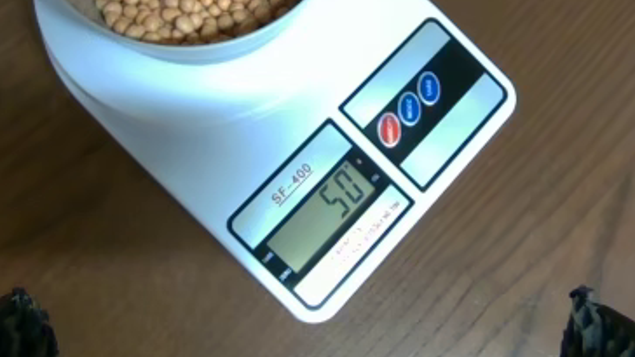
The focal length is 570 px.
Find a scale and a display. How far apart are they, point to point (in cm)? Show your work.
Scale: at (304, 140), depth ≈ 25.6 cm
Display: at (332, 206), depth ≈ 25.3 cm
Difference across the image ≈ 3.2 cm
Depth difference = 25.6 − 25.3 = 0.3 cm
Total distance = √(difference across the image² + depth difference²) = √(3.2² + 0.3²) = 3.2 cm
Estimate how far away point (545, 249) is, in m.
0.27
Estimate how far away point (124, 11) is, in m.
0.23
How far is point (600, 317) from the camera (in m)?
0.09
